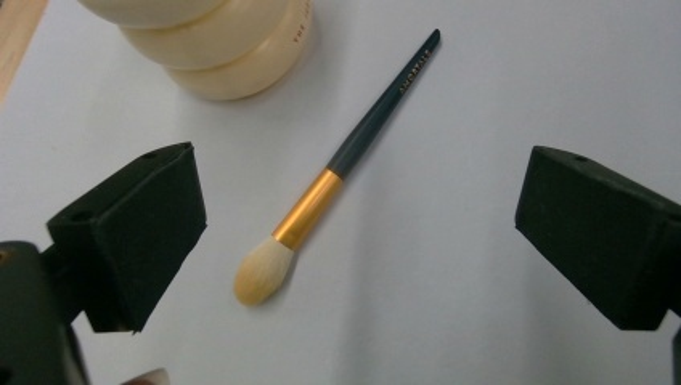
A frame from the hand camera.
Question: Can you see whether the spot at (660, 289) or the cream ceramic cup located at (209, 40) is farther from the camera? Return JSON.
Answer: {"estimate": "cream ceramic cup located at (209, 40)"}

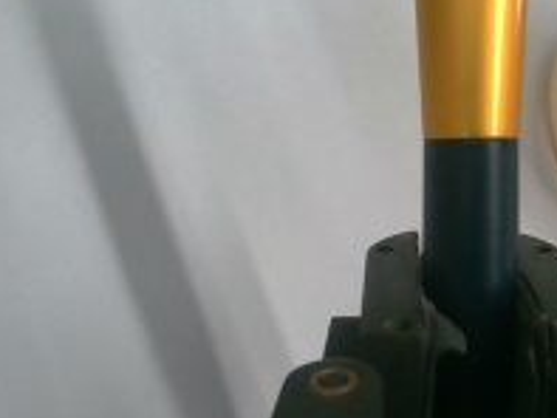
Question: Can you see whether the gold ferrule located at (470, 18) or the spot at (250, 77) is farther from the camera? Return JSON.
Answer: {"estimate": "spot at (250, 77)"}

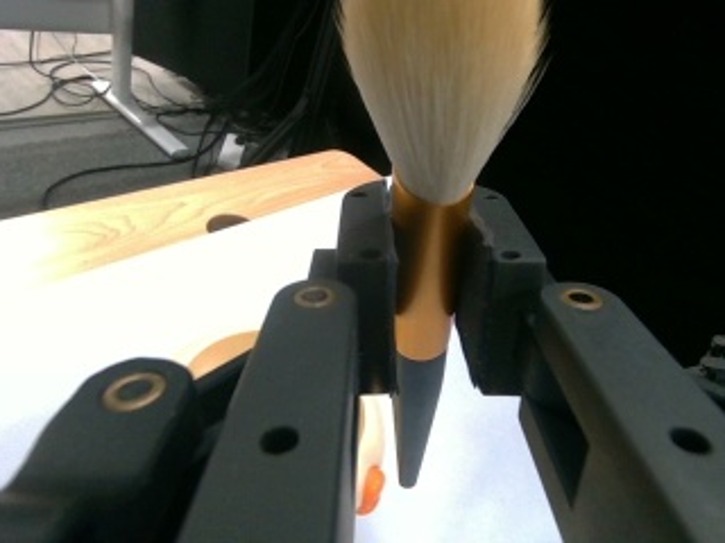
Question: Can you see whether the makeup brush located at (433, 170) or the spot at (103, 66) is farther from the camera? Return JSON.
Answer: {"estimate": "spot at (103, 66)"}

